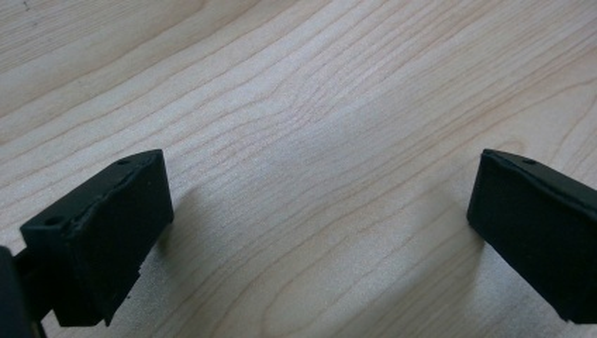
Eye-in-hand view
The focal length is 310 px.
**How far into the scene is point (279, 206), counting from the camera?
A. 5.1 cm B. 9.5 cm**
B

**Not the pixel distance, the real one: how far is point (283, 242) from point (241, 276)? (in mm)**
15 mm

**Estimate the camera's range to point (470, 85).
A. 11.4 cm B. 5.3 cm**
A

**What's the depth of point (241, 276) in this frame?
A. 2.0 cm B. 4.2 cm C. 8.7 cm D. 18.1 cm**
C

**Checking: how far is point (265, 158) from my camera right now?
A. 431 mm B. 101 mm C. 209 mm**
B

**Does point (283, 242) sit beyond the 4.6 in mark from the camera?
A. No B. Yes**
A

